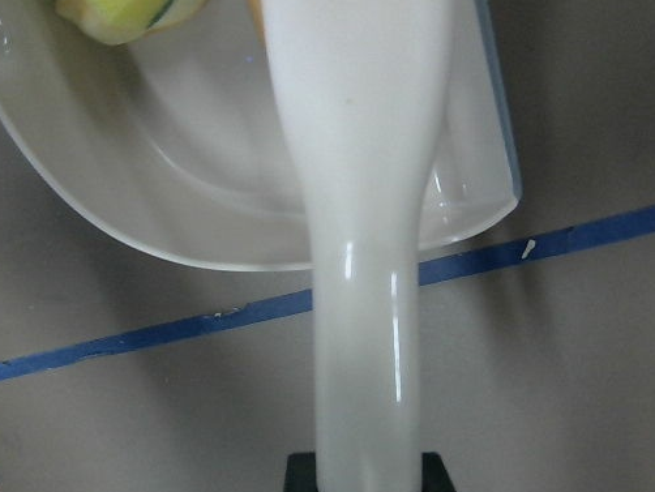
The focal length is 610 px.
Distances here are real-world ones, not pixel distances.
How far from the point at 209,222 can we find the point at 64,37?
0.09 meters

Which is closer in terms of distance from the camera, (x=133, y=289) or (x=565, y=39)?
(x=565, y=39)

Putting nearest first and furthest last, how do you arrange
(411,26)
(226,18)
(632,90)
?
(411,26) < (632,90) < (226,18)

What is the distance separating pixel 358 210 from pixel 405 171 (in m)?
0.01

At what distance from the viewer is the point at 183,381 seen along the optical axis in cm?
29.5

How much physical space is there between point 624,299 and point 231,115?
174mm

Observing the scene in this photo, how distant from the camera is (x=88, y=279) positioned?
0.29 m

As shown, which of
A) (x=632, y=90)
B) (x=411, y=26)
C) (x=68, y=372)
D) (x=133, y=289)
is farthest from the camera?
(x=68, y=372)

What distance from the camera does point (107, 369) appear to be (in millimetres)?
304

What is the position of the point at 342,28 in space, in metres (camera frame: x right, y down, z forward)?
(0.003, -0.041, 0.116)

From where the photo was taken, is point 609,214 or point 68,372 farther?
point 68,372

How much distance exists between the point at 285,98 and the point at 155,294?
189 mm

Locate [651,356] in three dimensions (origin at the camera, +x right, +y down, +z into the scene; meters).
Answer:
(0.127, 0.044, 0.238)

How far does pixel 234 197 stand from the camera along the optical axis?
0.26 meters

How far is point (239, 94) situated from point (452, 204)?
0.10m

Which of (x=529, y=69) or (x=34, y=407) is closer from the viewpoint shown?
(x=529, y=69)

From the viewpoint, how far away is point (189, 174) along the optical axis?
266 millimetres

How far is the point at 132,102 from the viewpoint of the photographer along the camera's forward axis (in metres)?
0.27

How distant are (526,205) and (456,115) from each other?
0.146 feet

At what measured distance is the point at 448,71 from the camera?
124 millimetres

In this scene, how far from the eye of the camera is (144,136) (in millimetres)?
267

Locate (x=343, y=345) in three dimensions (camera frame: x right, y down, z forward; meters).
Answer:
(0.003, 0.020, 0.122)

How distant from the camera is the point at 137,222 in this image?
0.776ft
